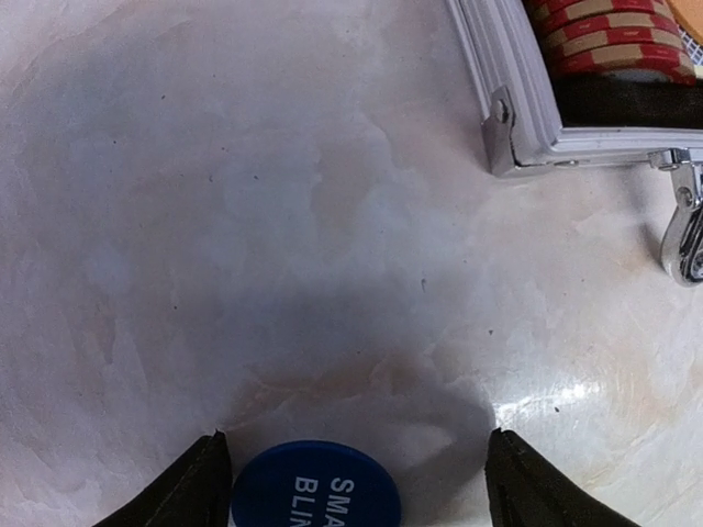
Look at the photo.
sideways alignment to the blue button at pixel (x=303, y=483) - Left: 1.5cm.
